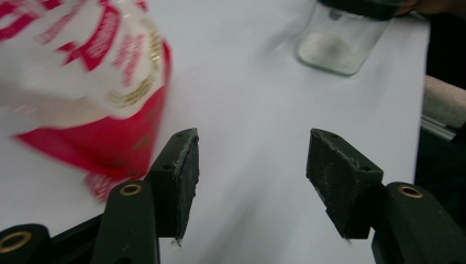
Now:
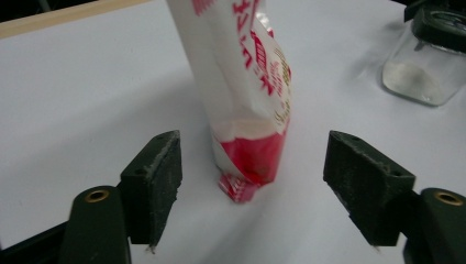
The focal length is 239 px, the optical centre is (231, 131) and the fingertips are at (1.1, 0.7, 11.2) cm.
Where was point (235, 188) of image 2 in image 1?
[98, 186]
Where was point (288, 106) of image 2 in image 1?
[149, 83]
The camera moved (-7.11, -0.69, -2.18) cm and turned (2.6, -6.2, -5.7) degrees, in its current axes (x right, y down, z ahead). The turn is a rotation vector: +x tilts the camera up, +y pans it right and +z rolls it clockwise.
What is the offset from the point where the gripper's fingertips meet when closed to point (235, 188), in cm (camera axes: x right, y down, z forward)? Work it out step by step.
Match in image 1: (98, 186)
Lens distortion: small
Without the rotation = (98, 186) rotated by (-2.6, 6.2, 5.7) degrees = (124, 183)
Parallax in x = 124 - 235 = -111 px
Pixels from centre = 124 - 231 = -107 px
Depth = (focal length · move right - pixels from centre · move ahead) / parallax = (239 · (-7.11) - (-107) · (-2.18)) / (-111) = (-1699.29 - 233.26) / (-111) = -1932.55 / (-111) = 17.4 cm
Right of the camera = (x - centre x) · depth / focal length = (235 - 231) · 17.4 / 239 = 0.3 cm
Down from the camera = (y - centre y) · depth / focal length = (188 - 131) · 17.4 / 239 = 4.1 cm
From the fingertips = (right, down, depth) - fingertips = (0.3, 4.1, 17.4) - (1.1, 0.7, 11.2) = (-0.8, 3.4, 6.2) cm
Between the fingers? no
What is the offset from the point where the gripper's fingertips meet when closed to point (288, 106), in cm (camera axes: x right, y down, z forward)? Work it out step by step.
Match in image 1: (149, 83)
Lens distortion: small
Without the rotation = (149, 83) rotated by (-2.6, 6.2, 5.7) degrees = (182, 89)
Parallax in x = 182 - 288 = -106 px
Pixels from centre = 182 - 231 = -49 px
Depth = (focal length · move right - pixels from centre · move ahead) / parallax = (239 · (-7.11) - (-49) · (-2.18)) / (-106) = (-1699.29 - 106.82) / (-106) = -1806.11 / (-106) = 17.0 cm
Right of the camera = (x - centre x) · depth / focal length = (288 - 231) · 17.0 / 239 = 4.1 cm
Down from the camera = (y - centre y) · depth / focal length = (106 - 131) · 17.0 / 239 = -1.8 cm
From the fingertips = (right, down, depth) - fingertips = (4.1, -1.8, 17.0) - (1.1, 0.7, 11.2) = (3.0, -2.5, 5.8) cm
Between the fingers? no
